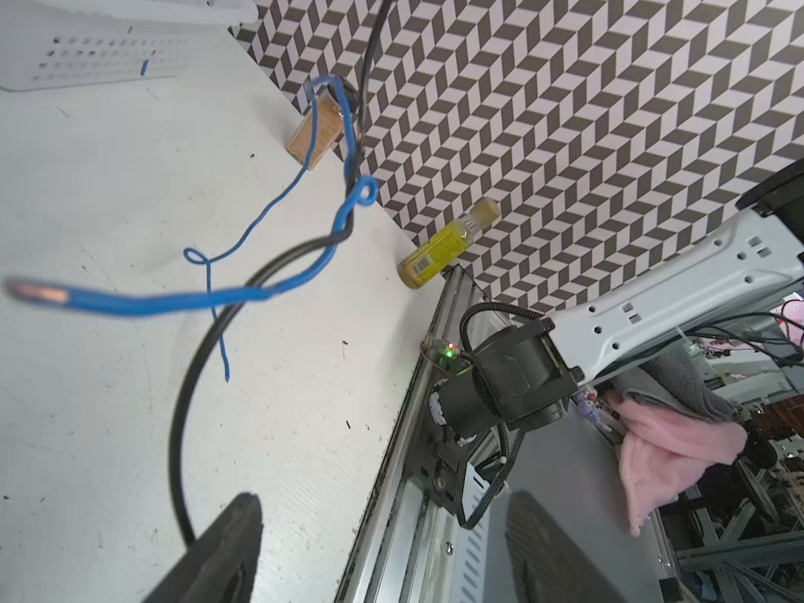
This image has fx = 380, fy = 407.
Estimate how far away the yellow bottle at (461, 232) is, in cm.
47.0
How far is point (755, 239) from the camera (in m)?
0.291
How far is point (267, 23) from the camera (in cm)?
59.9
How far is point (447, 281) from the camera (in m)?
0.612
